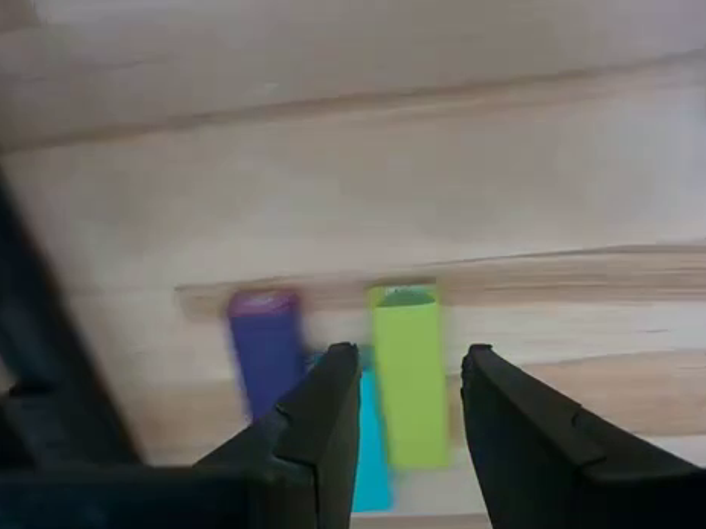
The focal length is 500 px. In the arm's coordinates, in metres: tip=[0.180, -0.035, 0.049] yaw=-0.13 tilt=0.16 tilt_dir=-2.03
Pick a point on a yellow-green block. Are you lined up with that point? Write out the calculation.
Yellow-green block: pixel (404, 305)
Where the gripper would land: (407, 245)
Error right in the picture: about 0.000 m
Error up in the picture: about -0.020 m
Picture right, in the arm's axes = (cos(yaw), sin(yaw)) = (cos(-0.13), sin(-0.13)) = (0.992, -0.130)
Picture up, in the arm's axes = (-sin(yaw), cos(yaw)) = (0.130, 0.992)
Move = error right * picture right + error up * picture up = 0.000 * (0.992, -0.130) + (-0.020) * (0.130, 0.992) = (-0.003, -0.020) m
Target = tip + move = (0.180, -0.035) + (-0.003, -0.020) = (0.177, -0.055) m
Distance to move = sqrt((-0.003)^2 + (-0.020)^2) = 0.02022 m
Lined up (within 0.02 m)? 0.02022 >= 0.02, so no
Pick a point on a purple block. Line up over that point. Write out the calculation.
Purple block: pixel (263, 311)
Where the gripper would land: (407, 245)
Error right in the picture: about -0.049 m
Error up in the picture: about -0.020 m
Picture right, in the arm's axes = (cos(yaw), sin(yaw)) = (cos(-0.13), sin(-0.13)) = (0.992, -0.130)
Picture up, in the arm's axes = (-sin(yaw), cos(yaw)) = (0.130, 0.992)
Move = error right * picture right + error up * picture up = -0.049 * (0.992, -0.130) + (-0.020) * (0.130, 0.992) = (-0.051, -0.013) m
Target = tip + move = (0.180, -0.035) + (-0.051, -0.013) = (0.129, -0.048) m
Distance to move = sqrt((-0.051)^2 + (-0.013)^2) = 0.053 m
Lined up already (within 0.02 m)? 0.053 >= 0.02, so no
